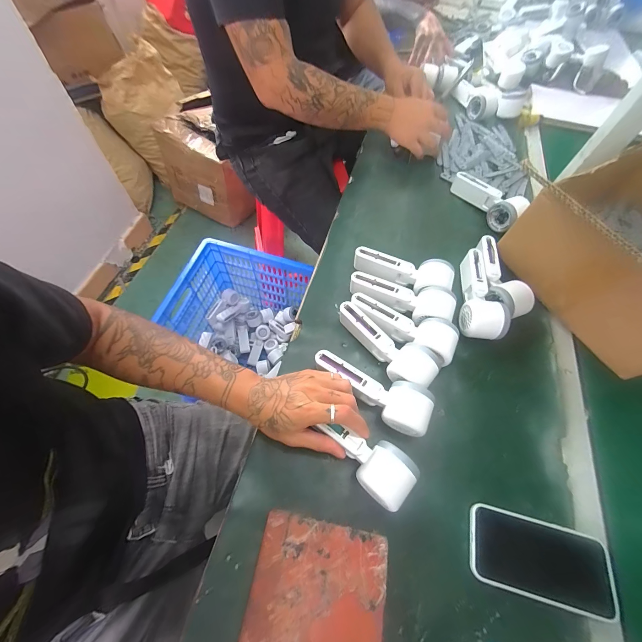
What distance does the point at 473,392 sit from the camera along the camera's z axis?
1.394 feet

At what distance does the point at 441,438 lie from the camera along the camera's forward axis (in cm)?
39.3

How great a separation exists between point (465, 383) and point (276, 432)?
0.29 m

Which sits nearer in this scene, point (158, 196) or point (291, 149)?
point (291, 149)

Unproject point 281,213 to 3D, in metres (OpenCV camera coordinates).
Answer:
(-0.112, -0.308, 0.821)

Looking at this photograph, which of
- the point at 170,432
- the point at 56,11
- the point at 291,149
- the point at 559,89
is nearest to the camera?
the point at 170,432

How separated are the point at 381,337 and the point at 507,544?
0.944ft

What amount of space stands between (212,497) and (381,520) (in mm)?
305

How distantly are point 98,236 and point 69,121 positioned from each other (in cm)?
42.1

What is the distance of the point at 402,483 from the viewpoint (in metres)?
0.33

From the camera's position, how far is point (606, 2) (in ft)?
3.85

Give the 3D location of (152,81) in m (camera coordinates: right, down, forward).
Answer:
(-0.760, -1.083, 1.293)

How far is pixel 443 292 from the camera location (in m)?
0.44

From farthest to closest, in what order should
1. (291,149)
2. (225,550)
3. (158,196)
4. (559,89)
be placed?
(158,196) → (559,89) → (291,149) → (225,550)

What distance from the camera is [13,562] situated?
0.21 metres

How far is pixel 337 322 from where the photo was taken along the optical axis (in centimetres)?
47.0

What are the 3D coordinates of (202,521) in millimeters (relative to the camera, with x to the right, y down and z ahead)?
(-200, 338, 482)

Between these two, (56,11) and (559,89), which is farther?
(56,11)

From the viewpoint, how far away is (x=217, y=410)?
54.4cm

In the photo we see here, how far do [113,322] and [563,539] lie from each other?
599 mm

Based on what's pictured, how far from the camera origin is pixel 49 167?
1017mm

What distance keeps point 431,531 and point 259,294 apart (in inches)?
38.89

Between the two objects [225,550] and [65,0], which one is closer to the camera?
[225,550]
